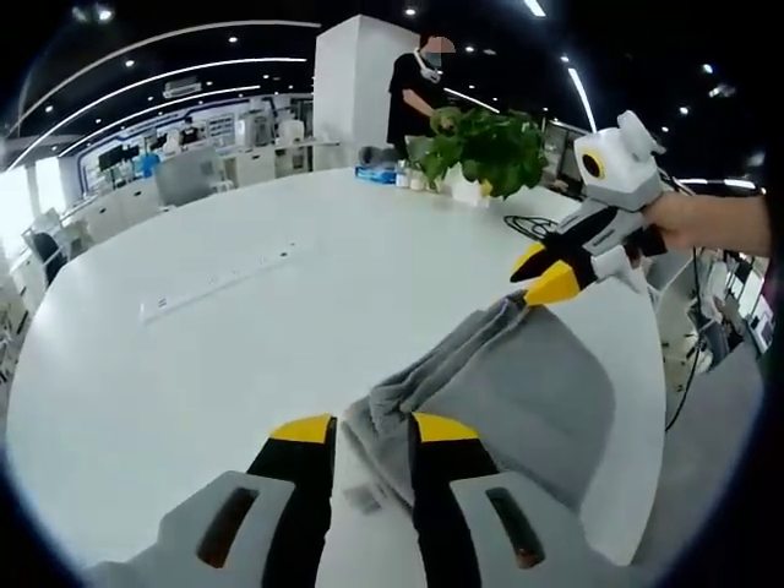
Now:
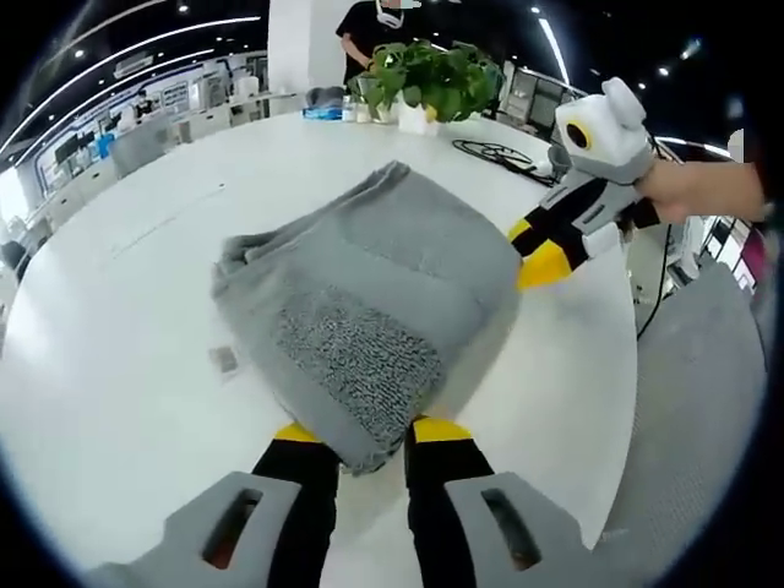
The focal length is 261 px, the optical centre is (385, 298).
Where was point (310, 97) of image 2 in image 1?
[363, 155]
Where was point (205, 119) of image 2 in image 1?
[251, 158]
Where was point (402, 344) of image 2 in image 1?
hidden
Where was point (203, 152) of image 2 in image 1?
[253, 202]
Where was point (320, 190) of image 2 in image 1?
[392, 279]
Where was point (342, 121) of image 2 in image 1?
[396, 186]
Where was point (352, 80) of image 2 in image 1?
[407, 144]
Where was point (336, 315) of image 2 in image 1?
hidden
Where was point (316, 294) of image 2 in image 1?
hidden
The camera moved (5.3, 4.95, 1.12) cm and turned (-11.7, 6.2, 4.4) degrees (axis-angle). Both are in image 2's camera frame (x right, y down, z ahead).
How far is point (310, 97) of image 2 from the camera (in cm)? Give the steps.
In image 1: (363, 155)
Lens distortion: too large to triangulate
Estimated depth ≈ 67.4 cm
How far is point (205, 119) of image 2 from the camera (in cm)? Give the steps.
In image 1: (251, 158)
Lens distortion: too large to triangulate
Estimated depth ≈ 148.1 cm
